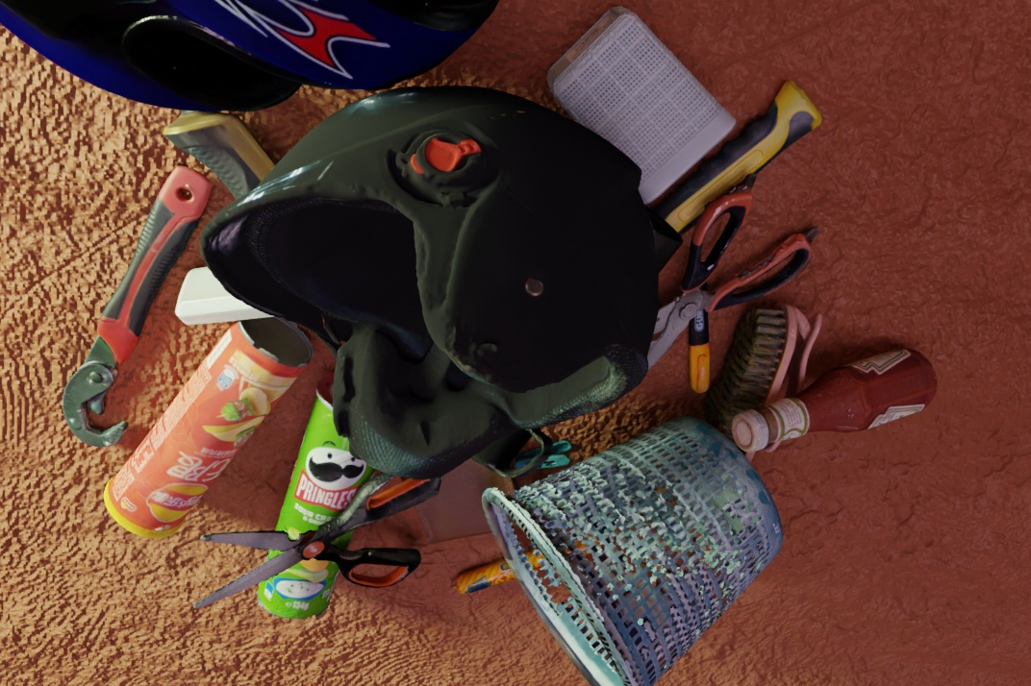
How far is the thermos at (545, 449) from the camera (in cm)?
70.4
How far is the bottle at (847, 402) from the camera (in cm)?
76.8
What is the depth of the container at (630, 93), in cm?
65.1
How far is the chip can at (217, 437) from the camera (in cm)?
74.5
